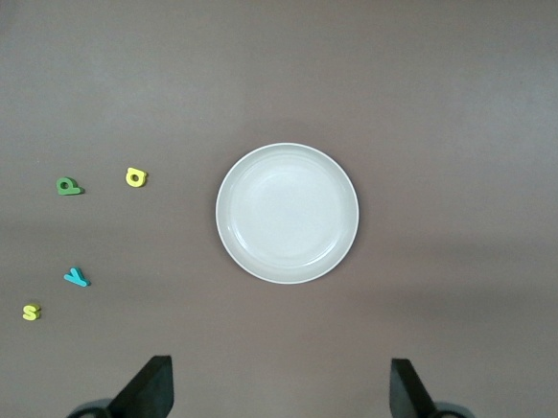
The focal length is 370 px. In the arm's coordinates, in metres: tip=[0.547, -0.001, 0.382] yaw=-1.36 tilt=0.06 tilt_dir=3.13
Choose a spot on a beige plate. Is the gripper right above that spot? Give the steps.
Beige plate: pixel (287, 214)
Spot straight below the gripper: (302, 226)
Gap right in the picture ≈ -0.023 m
Gap up in the picture ≈ 0.018 m
Picture right, in the arm's axes = (cos(yaw), sin(yaw)) = (cos(-1.36), sin(-1.36)) = (0.209, -0.978)
Picture up, in the arm's axes = (-sin(yaw), cos(yaw)) = (0.978, 0.209)
Move = gap right × picture right + gap up × picture up = -0.023 × (0.209, -0.978) + 0.018 × (0.978, 0.209) = (0.013, 0.026) m
Target = tip + move = (0.547, -0.001) + (0.013, 0.026) = (0.560, 0.025) m
Distance to move = √(0.013² + 0.026²) = 0.029 m
Lined up (within 0.02 m)? 0.029 ≥ 0.02, so no
